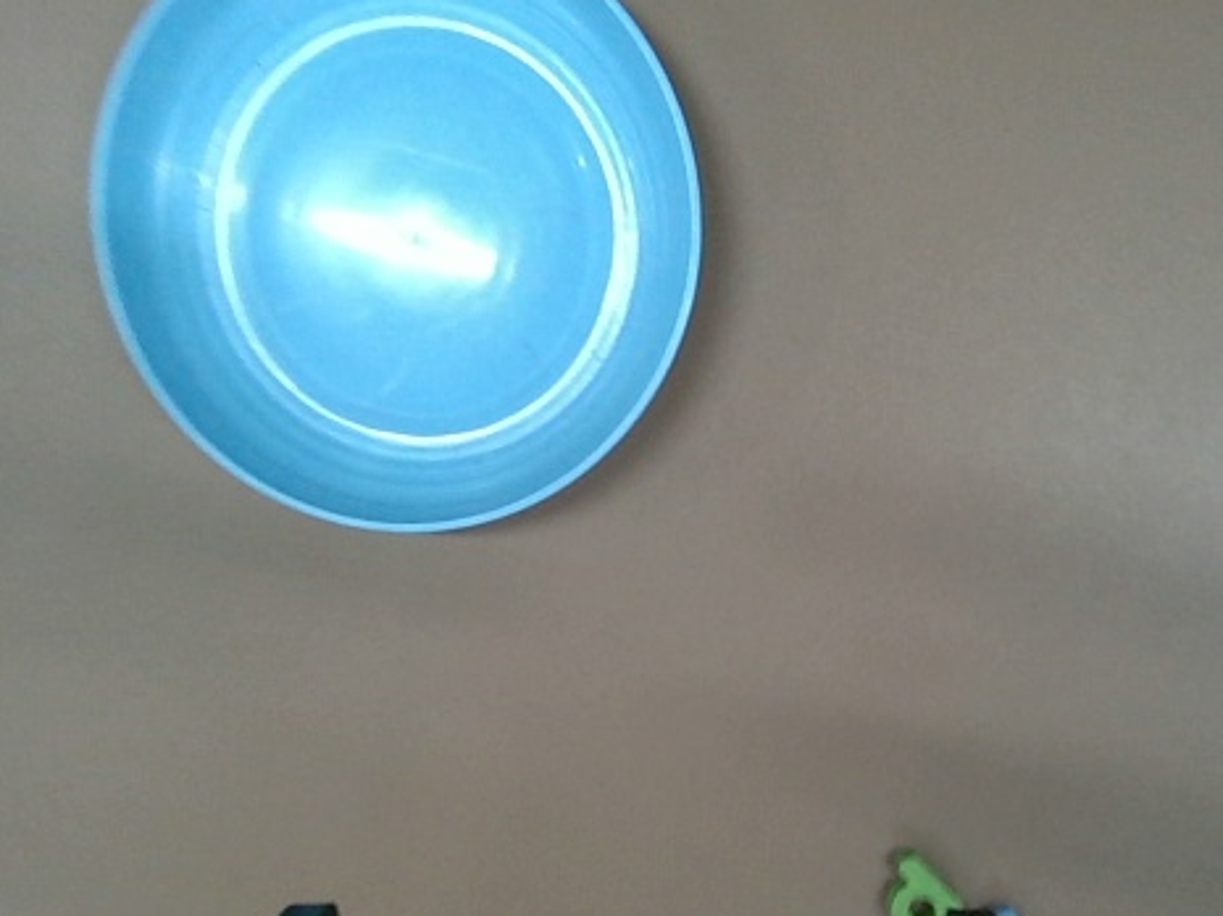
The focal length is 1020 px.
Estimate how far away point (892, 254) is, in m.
0.353
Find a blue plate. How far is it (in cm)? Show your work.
Position in the image: (395, 206)
Endpoints: (95, 234), (698, 234)
Size in the image = 698 - 95 = 603 px
True size ≈ 19.6 cm
Depth = focal length · true size / size in the image = 1020 · 19.6 / 603 = 33.2 cm
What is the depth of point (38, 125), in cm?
35.0
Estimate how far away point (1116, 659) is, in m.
0.380
